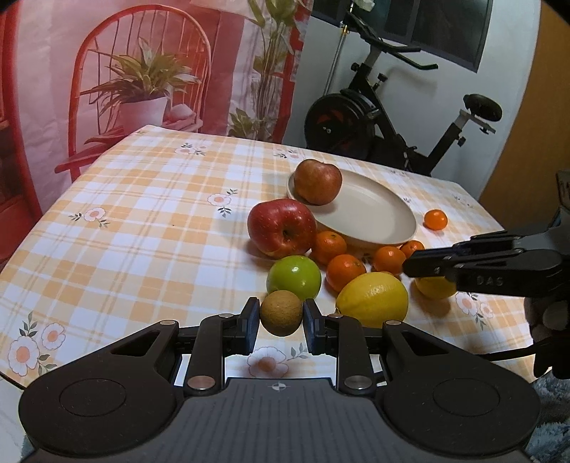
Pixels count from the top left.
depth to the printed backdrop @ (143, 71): 472 millimetres.
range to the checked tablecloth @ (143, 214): 292 millimetres.
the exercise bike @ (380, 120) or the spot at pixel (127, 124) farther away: The exercise bike @ (380, 120).
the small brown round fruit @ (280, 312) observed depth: 141 millimetres.
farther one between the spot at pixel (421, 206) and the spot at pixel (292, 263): The spot at pixel (421, 206).
